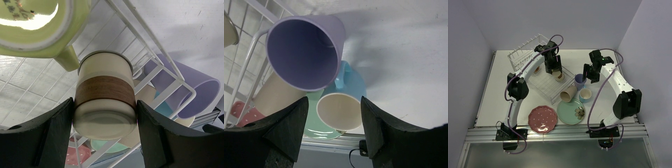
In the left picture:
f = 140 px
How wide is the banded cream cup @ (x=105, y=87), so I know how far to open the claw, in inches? 2.3 in
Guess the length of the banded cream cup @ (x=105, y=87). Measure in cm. 9.6 cm
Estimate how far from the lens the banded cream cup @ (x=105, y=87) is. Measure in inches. 4.8 in
